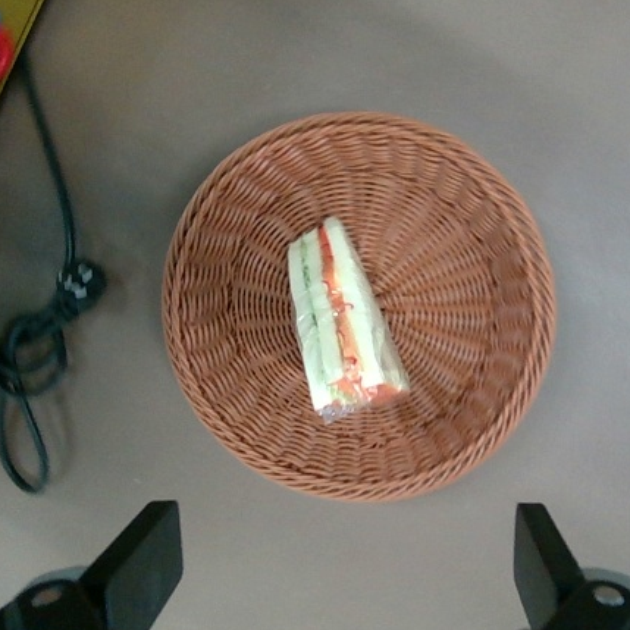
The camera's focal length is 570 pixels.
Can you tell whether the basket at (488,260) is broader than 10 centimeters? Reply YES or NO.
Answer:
YES
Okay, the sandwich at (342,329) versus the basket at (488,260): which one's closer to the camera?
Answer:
the sandwich
